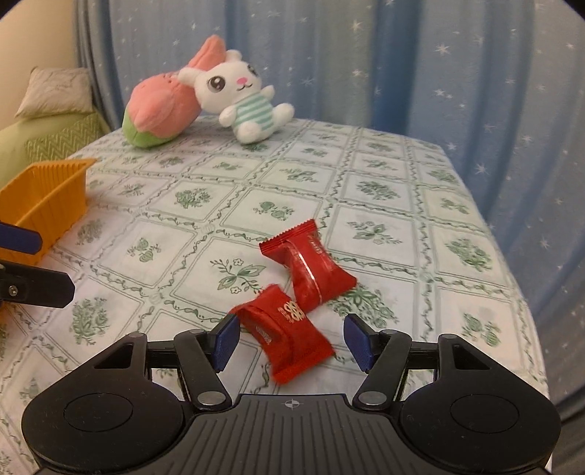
* **the spot at pixel x=185, y=138 range from camera:** 0.475 m
* **closer to camera (the spot at pixel x=178, y=321 vs the spot at pixel x=255, y=452):** the spot at pixel x=255, y=452
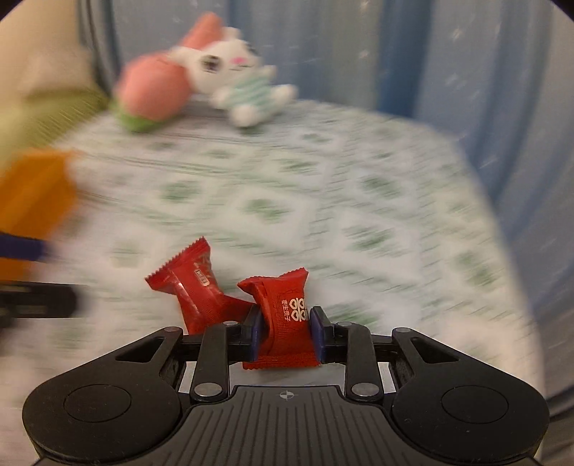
* **the spot at pixel x=353, y=95 range from camera:** 0.467 m
* **closer to camera (the spot at pixel x=486, y=306 vs the spot at pixel x=387, y=346):** the spot at pixel x=387, y=346
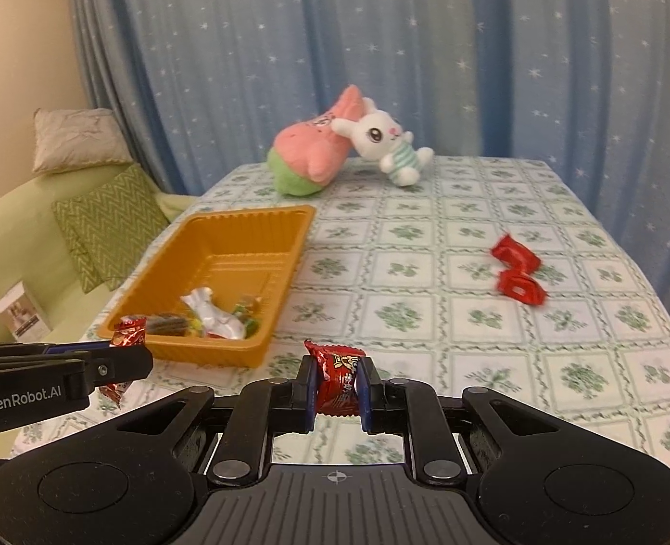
* **the spot at pixel x=186, y=240 range from camera:** 0.519 m
* **closer to camera (the spot at pixel x=194, y=112 vs the spot at pixel x=462, y=37):** the spot at pixel x=462, y=37
